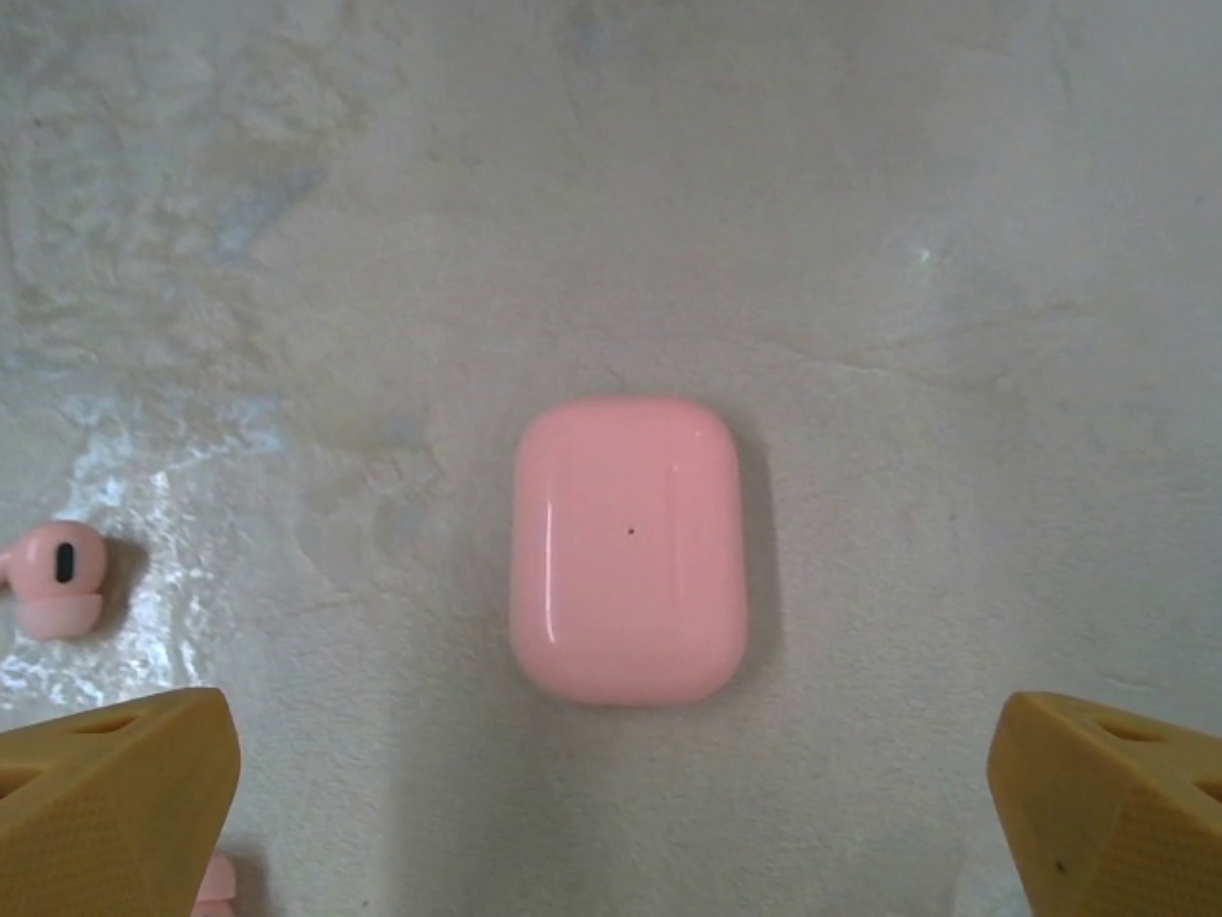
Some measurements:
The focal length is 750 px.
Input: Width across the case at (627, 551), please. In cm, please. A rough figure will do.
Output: 4 centimeters.
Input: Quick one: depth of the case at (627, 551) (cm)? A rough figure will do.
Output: 14 centimeters.
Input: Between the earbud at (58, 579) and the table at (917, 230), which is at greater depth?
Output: The table.
